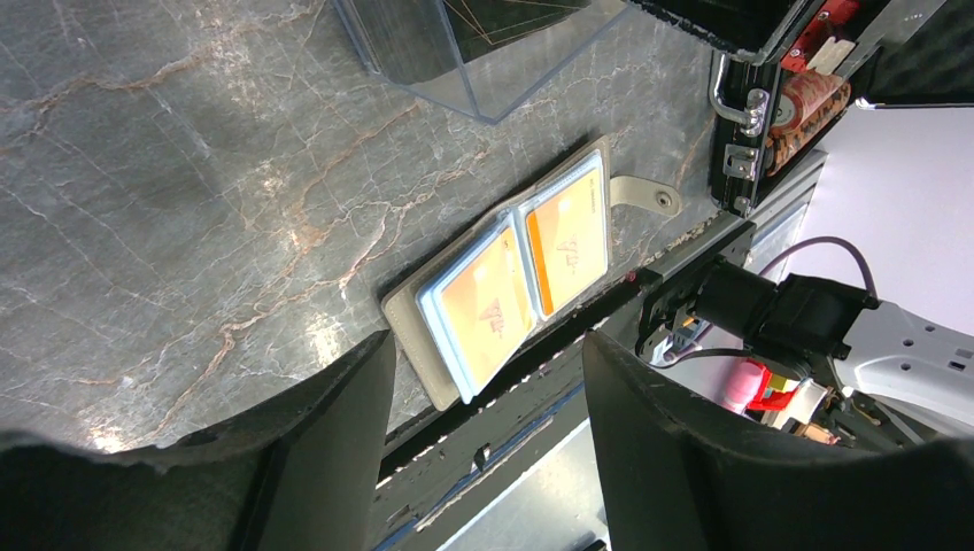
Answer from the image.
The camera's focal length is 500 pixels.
Operator: Can you confirm the orange-gold card near (x=566, y=220) lies to the right of the end effector? Return a boolean.
Robot: true
Operator: Estimate how far from the lens the orange-gold card near (x=566, y=220) is. A rough figure will do.
Robot: 28 cm
